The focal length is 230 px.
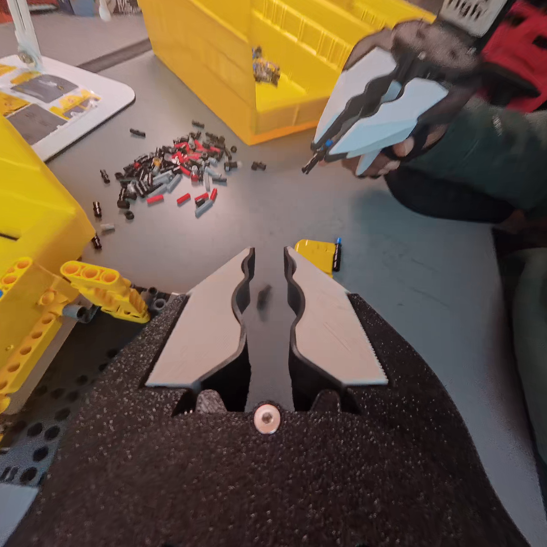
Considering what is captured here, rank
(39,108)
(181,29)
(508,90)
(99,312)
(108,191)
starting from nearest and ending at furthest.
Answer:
(99,312) → (108,191) → (39,108) → (181,29) → (508,90)

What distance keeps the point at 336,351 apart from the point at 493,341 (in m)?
0.244

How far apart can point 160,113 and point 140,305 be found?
0.968 feet

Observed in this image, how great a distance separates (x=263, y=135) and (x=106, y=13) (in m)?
0.192

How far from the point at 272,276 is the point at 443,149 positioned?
9.31 inches

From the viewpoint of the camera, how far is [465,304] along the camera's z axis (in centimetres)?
23.6

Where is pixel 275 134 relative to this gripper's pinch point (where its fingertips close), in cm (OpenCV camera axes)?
(0.3, -17.3, 15.6)

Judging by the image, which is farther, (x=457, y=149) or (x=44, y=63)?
(x=44, y=63)

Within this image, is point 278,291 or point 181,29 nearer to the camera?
point 278,291

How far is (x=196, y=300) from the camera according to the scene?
0.092m

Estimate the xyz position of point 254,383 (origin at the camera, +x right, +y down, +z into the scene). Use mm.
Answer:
(-14, 79, 165)

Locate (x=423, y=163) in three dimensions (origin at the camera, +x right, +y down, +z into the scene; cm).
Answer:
(17.5, -12.8, 26.8)

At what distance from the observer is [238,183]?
264 mm

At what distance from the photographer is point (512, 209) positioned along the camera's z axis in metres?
0.313

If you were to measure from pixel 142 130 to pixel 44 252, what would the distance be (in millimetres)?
217

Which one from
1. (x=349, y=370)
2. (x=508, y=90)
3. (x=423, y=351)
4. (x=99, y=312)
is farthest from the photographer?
(x=508, y=90)

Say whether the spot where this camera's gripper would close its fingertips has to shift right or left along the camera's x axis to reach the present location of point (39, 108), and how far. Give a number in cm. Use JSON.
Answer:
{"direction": "left", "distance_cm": 25.4}

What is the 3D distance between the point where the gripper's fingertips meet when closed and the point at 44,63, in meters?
0.427

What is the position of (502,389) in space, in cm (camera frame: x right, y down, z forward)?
(19.6, 9.9, 19.6)

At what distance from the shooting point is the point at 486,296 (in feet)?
0.807

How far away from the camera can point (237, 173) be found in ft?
0.892

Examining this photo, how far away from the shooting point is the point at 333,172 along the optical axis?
1.007 ft

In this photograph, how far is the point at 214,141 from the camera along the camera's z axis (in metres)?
0.287

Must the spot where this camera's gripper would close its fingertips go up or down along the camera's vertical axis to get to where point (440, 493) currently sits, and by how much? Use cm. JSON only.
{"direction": "down", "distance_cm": 5.5}

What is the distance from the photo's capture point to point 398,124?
0.150m

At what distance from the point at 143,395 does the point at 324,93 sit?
364 millimetres
